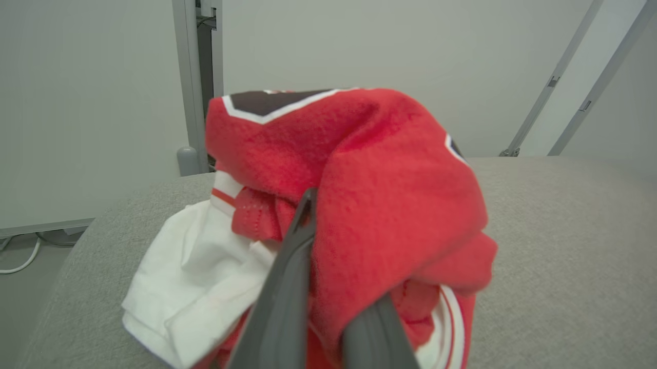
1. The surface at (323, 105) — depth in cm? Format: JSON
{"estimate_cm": 8.8}
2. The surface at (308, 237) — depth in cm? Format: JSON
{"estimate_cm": 7.5}
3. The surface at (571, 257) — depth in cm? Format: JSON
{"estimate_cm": 22.7}
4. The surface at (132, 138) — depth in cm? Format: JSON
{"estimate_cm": 47.1}
